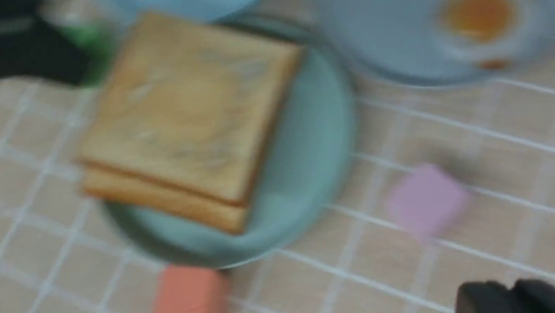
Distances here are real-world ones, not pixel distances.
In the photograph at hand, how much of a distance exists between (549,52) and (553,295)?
37.3 cm

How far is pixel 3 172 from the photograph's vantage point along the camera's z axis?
0.487m

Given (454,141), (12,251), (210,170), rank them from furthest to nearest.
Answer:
(12,251) → (454,141) → (210,170)

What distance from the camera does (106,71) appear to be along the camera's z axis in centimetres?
50.3

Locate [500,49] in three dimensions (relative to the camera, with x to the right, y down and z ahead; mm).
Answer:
(148, -71, 434)

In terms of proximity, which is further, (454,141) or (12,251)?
(12,251)

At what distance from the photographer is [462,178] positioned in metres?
0.415

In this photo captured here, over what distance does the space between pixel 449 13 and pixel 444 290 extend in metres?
0.192

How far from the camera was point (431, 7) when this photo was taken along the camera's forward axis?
463 mm

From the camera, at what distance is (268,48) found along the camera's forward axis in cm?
43.0

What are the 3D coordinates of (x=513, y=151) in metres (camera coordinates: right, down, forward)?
(0.151, -0.003, 0.415)

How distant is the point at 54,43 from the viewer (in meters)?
0.339

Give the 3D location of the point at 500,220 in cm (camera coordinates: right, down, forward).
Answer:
(13.8, 4.0, 40.0)

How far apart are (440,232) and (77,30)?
0.304 meters

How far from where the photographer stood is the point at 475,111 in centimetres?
43.0

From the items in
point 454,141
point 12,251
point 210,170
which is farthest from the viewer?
point 12,251

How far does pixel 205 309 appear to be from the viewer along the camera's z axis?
381 mm

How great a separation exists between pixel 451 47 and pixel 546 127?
8.2cm

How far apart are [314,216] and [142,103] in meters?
0.135

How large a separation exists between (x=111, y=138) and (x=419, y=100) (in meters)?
0.209

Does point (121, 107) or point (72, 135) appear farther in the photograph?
point (72, 135)

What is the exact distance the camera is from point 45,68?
342mm
